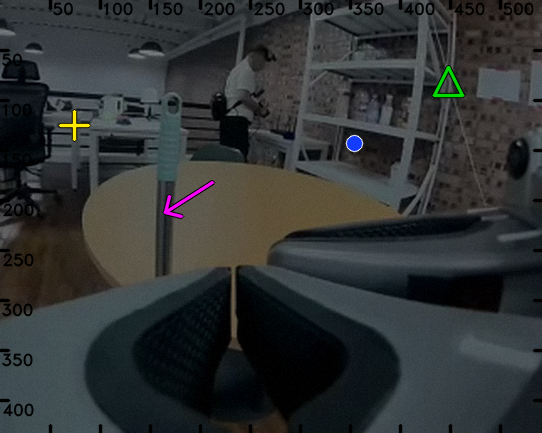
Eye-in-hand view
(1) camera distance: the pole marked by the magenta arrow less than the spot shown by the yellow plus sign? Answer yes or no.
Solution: yes
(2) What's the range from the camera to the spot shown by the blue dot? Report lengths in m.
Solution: The depth is 2.39 m.
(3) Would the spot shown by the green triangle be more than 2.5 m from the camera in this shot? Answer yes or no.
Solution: no
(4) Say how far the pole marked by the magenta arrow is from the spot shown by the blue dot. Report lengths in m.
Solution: approx 2.42 m
